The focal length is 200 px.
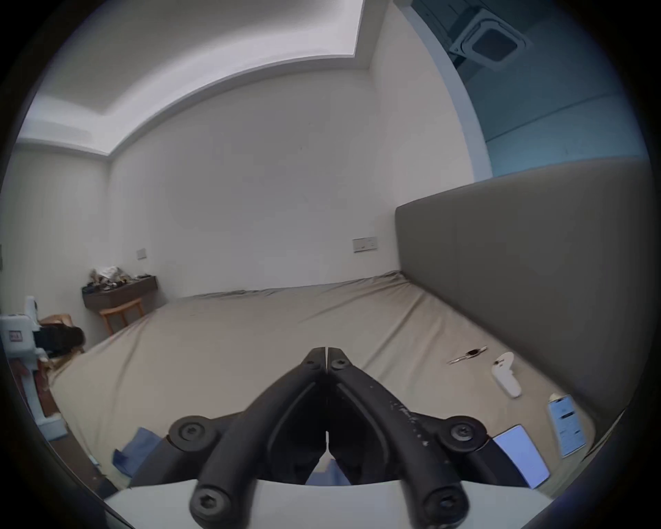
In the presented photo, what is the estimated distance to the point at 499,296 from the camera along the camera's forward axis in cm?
44.7

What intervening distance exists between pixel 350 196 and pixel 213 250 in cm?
114.7

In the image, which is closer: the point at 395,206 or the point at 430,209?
the point at 430,209

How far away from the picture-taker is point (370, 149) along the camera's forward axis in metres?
1.28

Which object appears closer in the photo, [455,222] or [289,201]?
[455,222]

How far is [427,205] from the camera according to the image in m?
0.84

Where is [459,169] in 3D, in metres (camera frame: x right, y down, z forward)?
(0.531, -0.394, 0.632)

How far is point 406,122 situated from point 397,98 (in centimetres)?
20.4

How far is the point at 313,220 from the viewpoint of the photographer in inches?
53.90

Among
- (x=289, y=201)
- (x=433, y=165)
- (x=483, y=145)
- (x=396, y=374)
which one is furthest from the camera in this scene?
(x=289, y=201)

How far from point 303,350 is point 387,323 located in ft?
1.12

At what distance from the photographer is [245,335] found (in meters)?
0.76

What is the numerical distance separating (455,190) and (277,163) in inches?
47.30

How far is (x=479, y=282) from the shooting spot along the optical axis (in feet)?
1.77

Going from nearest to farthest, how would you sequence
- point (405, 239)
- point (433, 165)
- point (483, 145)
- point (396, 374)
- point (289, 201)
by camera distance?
point (396, 374) → point (483, 145) → point (433, 165) → point (405, 239) → point (289, 201)

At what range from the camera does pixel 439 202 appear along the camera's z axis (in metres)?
0.72

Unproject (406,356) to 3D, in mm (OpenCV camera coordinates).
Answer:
(225, 271, 513)

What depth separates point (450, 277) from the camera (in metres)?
0.72

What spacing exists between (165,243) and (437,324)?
2.10m

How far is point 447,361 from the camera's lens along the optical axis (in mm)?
443

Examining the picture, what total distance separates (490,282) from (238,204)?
5.134 ft

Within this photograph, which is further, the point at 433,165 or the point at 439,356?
the point at 433,165

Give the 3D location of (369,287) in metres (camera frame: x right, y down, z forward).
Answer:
(0.242, 0.142, 1.206)
